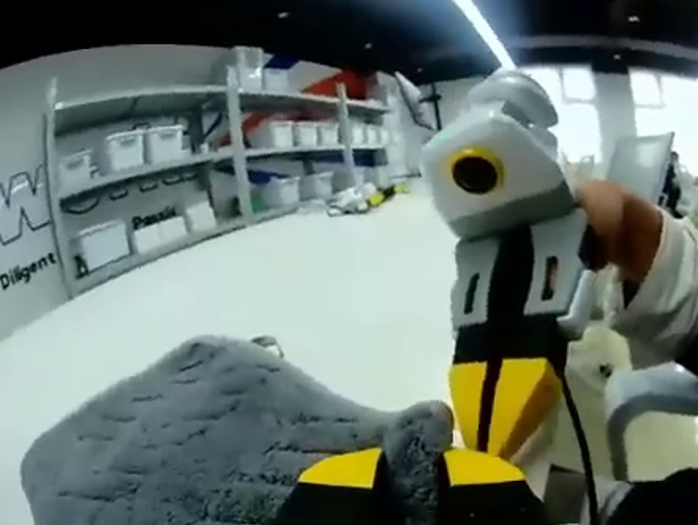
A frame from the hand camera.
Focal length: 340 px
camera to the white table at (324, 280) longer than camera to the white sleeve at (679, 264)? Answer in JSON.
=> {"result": true}
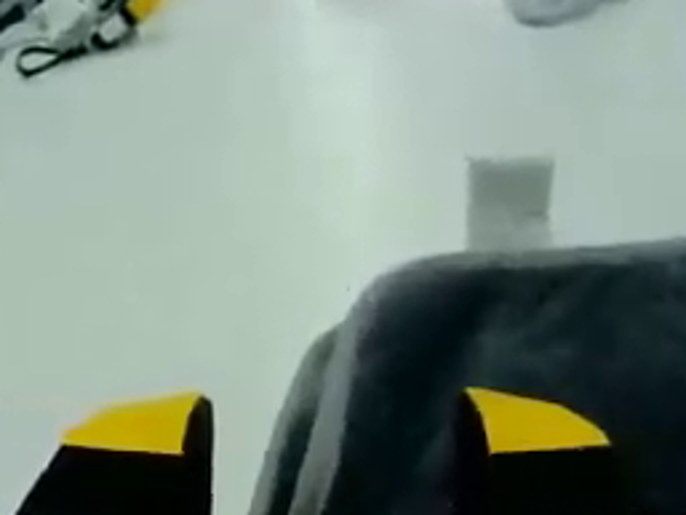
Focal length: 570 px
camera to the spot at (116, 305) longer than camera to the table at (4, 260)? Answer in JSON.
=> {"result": false}
